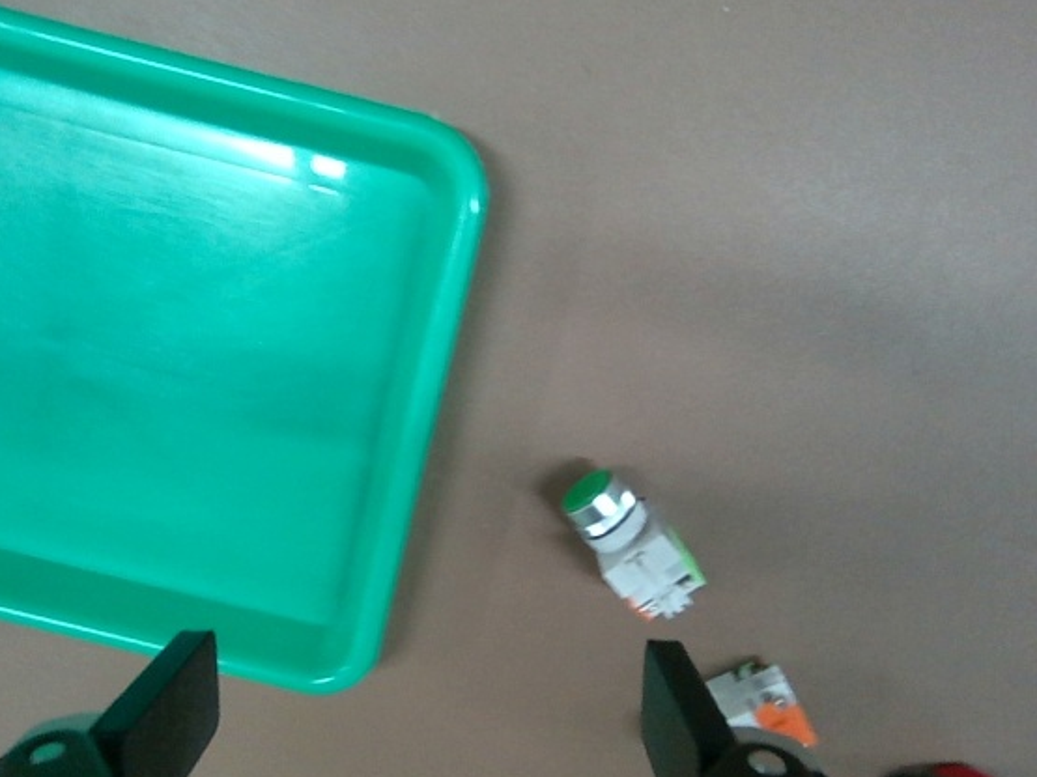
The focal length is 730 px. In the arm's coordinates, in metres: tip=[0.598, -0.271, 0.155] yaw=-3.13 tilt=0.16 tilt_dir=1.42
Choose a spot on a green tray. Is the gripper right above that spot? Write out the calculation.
Green tray: at (169, 277)
Spot straight below the gripper: (461, 464)
Error right in the picture ~ -0.117 m
Error up in the picture ~ 0.083 m
Picture right, in the arm's axes = (cos(yaw), sin(yaw)) = (cos(-3.13), sin(-3.13)) = (-1.000, -0.012)
Picture up, in the arm's axes = (-sin(yaw), cos(yaw)) = (0.012, -1.000)
Move = error right * picture right + error up * picture up = -0.117 * (-1.000, -0.012) + 0.083 * (0.012, -1.000) = (0.118, -0.082) m
New position = tip + move = (0.598, -0.271) + (0.118, -0.082) = (0.716, -0.353) m
Distance to move = sqrt(0.118**2 + (-0.082)**2) = 0.144 m
Lined up (within 0.02 m)? 0.144 >= 0.02, so no
